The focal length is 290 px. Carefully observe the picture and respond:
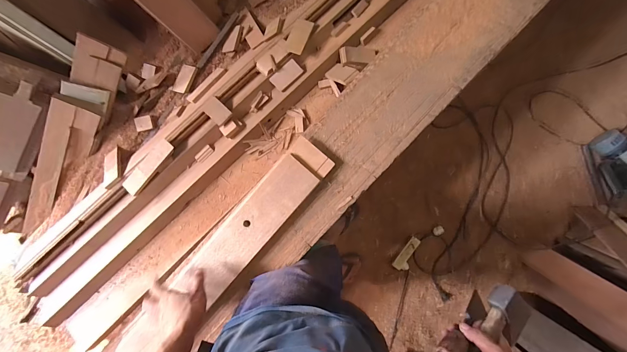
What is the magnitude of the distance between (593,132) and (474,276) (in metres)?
0.805

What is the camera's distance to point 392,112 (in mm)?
655

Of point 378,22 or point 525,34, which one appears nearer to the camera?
point 378,22

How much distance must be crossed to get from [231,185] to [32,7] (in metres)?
0.643

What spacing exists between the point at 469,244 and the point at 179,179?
3.846 feet

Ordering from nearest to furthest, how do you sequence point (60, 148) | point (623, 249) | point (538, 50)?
point (60, 148) → point (623, 249) → point (538, 50)

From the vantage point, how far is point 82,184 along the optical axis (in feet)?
2.843

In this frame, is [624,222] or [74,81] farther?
[624,222]

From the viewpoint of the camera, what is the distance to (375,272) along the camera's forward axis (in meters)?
1.285

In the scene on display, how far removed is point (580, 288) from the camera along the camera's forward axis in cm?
106.1

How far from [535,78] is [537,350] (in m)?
1.078

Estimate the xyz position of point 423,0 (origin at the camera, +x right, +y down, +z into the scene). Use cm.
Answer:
(28.9, -46.4, 75.4)

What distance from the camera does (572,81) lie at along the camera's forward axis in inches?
49.16

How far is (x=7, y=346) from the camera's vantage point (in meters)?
1.374

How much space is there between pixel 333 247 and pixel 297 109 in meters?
0.399

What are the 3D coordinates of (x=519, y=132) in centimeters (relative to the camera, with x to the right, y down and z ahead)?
(91.1, -19.1, 126.5)

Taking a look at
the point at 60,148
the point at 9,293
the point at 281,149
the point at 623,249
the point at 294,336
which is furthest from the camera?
the point at 9,293

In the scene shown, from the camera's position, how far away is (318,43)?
772 millimetres

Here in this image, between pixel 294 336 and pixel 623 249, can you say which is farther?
pixel 623 249

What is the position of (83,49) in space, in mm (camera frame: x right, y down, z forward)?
(-559, -306, 694)

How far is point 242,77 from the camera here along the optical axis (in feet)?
2.514

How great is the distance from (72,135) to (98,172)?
121 mm

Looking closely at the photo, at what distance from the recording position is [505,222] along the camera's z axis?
1.238m
